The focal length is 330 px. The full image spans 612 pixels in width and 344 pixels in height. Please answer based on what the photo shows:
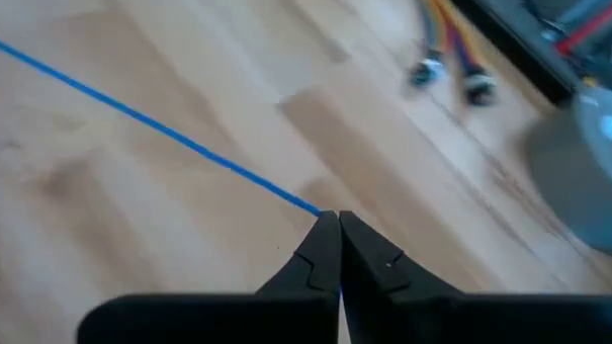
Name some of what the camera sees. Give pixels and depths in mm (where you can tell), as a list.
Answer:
- coloured cable plugs [430, 70]
- grey tape roll [595, 182]: 238 mm

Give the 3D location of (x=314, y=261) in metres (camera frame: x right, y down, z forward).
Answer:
(0.002, 0.019, 0.070)

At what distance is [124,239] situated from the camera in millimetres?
152

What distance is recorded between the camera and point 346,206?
20.1 cm

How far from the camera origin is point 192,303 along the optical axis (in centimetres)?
3.4

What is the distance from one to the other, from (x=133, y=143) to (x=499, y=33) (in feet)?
1.22

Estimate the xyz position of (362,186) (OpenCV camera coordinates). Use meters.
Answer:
(0.036, 0.009, 0.211)

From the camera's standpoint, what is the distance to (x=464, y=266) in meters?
0.21

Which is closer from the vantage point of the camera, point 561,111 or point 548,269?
point 548,269

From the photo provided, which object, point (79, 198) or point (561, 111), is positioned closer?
point (79, 198)

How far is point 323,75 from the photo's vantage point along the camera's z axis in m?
0.24

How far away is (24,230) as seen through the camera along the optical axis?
0.461 feet

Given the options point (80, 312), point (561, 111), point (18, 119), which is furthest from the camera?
point (561, 111)

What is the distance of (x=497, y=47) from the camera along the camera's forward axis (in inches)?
13.84

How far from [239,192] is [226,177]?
0.037ft

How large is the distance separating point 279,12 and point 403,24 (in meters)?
0.12

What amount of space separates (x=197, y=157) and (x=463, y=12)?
0.33 metres

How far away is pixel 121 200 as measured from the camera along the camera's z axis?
15.9 centimetres
